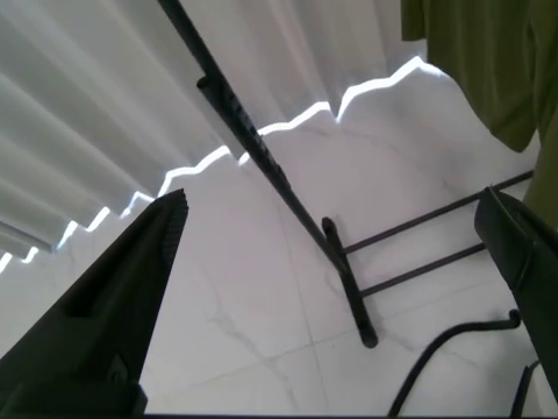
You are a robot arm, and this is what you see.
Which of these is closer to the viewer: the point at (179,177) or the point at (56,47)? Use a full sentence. Of the point at (179,177) and the point at (56,47), the shallower in depth is the point at (56,47).
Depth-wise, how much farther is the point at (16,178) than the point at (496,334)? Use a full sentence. Depth-wise, the point at (16,178) exceeds the point at (496,334) by 0.497 m.
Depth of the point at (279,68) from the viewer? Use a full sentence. In this image, the depth of the point at (279,68) is roughly 1.326 m.
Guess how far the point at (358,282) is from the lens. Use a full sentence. In camera coordinates, the point at (358,282) has a depth of 1.069 m.
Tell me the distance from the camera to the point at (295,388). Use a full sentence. The point at (295,388) has a depth from the camera of 0.982 m.
